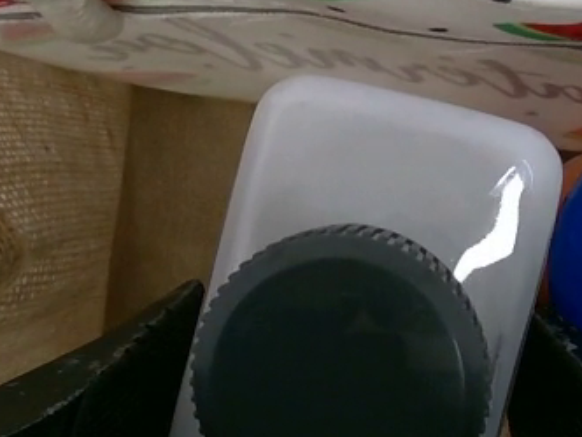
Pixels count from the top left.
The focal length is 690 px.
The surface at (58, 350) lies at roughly 196 mm from the camera.
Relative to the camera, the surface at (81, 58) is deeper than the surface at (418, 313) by 103 mm.
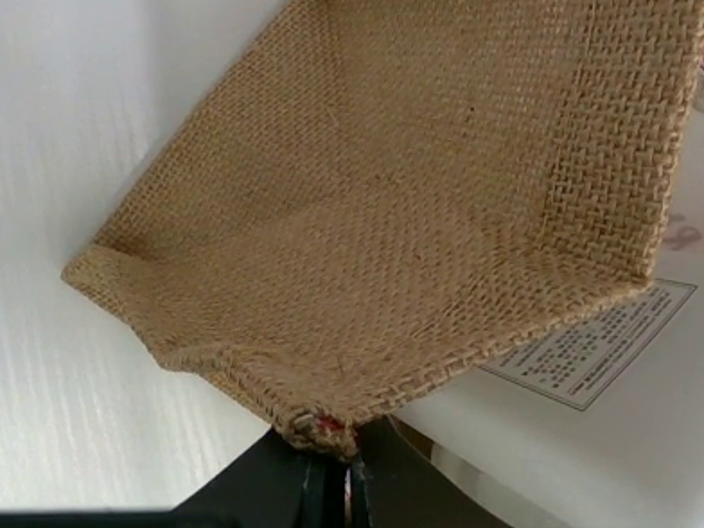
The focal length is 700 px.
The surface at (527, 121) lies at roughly 139 mm from the camera.
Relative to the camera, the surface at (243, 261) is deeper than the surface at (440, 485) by 89 mm.
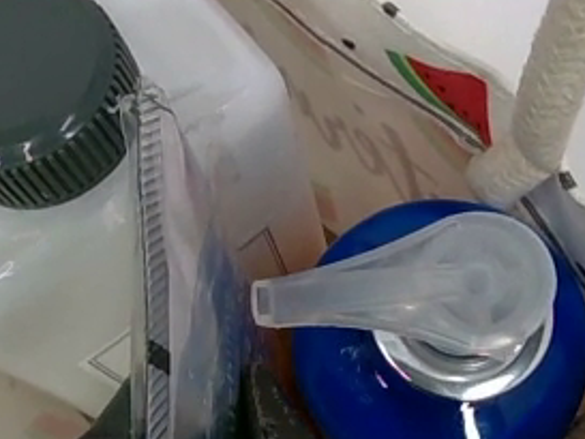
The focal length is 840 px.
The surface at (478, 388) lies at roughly 128 mm from the camera.
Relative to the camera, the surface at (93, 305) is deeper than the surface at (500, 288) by 27 mm.
